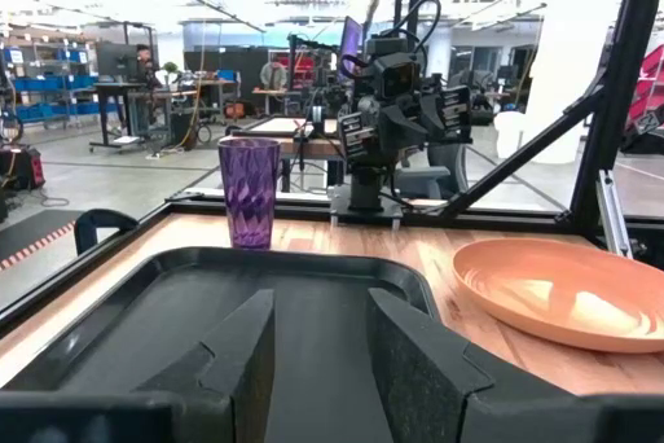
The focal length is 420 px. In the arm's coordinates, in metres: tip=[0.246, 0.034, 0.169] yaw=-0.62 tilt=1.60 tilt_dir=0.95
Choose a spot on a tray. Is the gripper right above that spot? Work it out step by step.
Tray: at (188, 286)
Spot straight below the gripper: below the image
Error right in the image ≈ -0.134 m
Error up in the image ≈ 0.372 m
Image right, in the arm's axes = (cos(yaw), sin(yaw)) = (cos(-0.62), sin(-0.62)) = (0.814, -0.581)
Image up, in the arm's axes = (-sin(yaw), cos(yaw)) = (0.581, 0.814)
Move = error right * image right + error up * image up = -0.134 * (0.814, -0.581) + 0.372 * (0.581, 0.814) = (0.107, 0.381) m
Goal = tip + move = (0.246, 0.034) + (0.107, 0.381) = (0.353, 0.415) m
Distance to move = sqrt(0.107^2 + 0.381^2) = 0.396 m
Lined up (within 0.02 m)? 0.396 >= 0.02, so no
